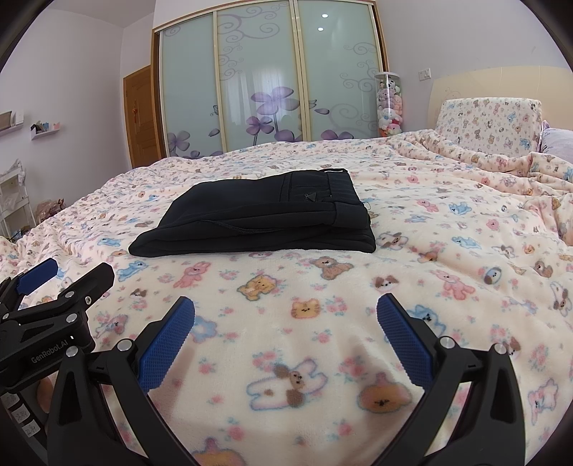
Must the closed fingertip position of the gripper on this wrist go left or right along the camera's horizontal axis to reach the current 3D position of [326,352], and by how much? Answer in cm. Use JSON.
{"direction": "right", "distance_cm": 2.4}

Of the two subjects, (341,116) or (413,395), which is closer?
(413,395)

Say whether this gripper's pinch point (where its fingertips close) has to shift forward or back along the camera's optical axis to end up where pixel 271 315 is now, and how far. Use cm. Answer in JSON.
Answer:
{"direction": "forward", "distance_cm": 3.2}

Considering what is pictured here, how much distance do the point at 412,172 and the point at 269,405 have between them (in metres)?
0.583

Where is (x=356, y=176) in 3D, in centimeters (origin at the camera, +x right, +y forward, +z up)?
(16.9, 50.1, 13.6)

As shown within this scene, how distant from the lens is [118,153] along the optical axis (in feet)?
8.219

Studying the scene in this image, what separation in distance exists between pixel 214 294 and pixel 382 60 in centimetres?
259.9

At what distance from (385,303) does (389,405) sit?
58mm

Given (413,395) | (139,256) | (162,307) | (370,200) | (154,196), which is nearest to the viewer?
(413,395)

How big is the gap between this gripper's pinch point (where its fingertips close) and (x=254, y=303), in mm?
58

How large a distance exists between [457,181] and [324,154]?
24.42 inches

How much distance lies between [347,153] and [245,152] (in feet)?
2.034

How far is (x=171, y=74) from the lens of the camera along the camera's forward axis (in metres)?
1.776

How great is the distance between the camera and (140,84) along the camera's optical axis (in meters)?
2.189

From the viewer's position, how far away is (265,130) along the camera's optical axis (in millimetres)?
2090

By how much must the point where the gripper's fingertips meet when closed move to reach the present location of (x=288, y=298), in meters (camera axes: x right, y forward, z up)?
(0.001, 0.046, -0.017)

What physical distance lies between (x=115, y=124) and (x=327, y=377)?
12.638ft

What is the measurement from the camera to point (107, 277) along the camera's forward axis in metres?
0.115

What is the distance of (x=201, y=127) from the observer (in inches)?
82.22

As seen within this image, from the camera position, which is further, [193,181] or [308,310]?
[193,181]

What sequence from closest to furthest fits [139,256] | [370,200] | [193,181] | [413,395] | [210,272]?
[413,395]
[210,272]
[139,256]
[370,200]
[193,181]

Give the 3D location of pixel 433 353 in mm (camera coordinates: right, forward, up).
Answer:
(51, 55, -42)

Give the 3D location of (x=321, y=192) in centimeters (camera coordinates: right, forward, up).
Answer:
(5.2, 31.5, 5.9)

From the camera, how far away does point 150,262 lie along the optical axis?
0.244 meters

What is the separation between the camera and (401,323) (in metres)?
0.079

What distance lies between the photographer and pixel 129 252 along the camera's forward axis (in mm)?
260
